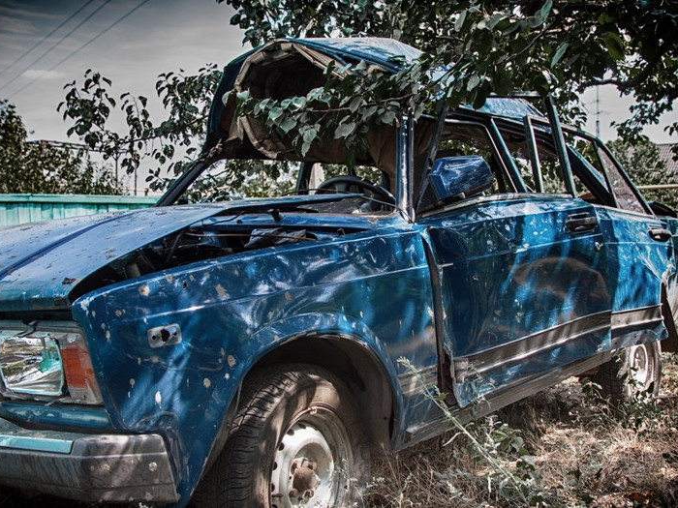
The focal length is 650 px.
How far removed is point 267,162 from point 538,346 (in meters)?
2.56

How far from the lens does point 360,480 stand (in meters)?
2.80

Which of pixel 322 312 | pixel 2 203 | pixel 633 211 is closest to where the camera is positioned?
pixel 322 312

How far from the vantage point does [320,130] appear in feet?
11.7

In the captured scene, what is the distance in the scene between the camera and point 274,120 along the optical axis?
11.2 ft

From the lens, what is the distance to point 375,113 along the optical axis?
323cm

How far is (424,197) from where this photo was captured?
325 centimetres

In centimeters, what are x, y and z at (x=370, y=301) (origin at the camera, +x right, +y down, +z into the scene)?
(13, 20, 272)

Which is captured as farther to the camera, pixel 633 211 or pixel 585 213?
pixel 633 211

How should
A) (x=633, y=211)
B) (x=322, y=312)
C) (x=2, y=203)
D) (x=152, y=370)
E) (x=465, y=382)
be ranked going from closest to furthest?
(x=152, y=370) < (x=322, y=312) < (x=465, y=382) < (x=633, y=211) < (x=2, y=203)

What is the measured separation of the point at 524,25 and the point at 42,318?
2.25 m

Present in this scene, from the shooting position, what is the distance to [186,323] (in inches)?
85.0

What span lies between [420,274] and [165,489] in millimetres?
1435

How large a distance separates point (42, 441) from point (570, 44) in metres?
2.65

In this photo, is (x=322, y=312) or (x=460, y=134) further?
(x=460, y=134)

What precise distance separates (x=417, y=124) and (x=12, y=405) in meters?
2.47

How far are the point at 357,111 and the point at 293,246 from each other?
1.01 metres

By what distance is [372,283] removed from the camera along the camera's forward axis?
2.74 meters

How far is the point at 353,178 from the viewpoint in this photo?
3.76 metres

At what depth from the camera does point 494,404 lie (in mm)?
3350

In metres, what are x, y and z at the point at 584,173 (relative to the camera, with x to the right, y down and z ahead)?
(1.74, -0.57, 4.66)

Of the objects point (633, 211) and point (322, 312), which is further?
point (633, 211)

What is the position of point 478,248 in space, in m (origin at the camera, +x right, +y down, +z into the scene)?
(0.69, -0.03, 3.23)
